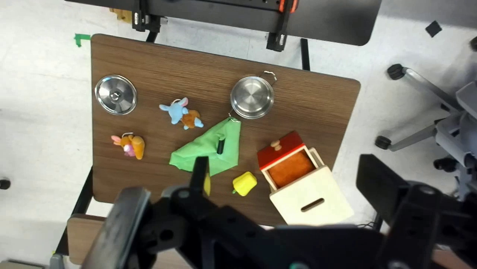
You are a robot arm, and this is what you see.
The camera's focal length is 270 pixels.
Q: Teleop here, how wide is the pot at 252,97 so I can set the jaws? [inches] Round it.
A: 4 in
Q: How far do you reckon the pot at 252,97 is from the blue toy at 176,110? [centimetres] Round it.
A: 18 cm
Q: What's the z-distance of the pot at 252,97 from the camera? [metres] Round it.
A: 0.65 m
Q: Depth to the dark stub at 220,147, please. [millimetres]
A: 661 mm
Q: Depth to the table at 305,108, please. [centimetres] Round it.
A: 67 cm
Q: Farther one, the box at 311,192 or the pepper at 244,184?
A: the pepper
